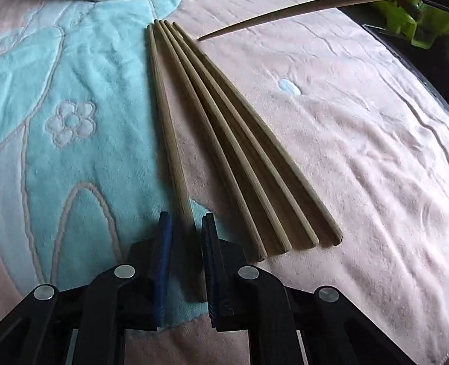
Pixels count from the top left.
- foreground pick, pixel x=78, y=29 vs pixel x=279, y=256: pixel x=279, y=256
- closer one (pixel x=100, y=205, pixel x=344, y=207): pixel x=100, y=205
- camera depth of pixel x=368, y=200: 16.2 cm
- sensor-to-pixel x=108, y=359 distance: 4.4 cm
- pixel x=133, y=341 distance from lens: 9.7 cm
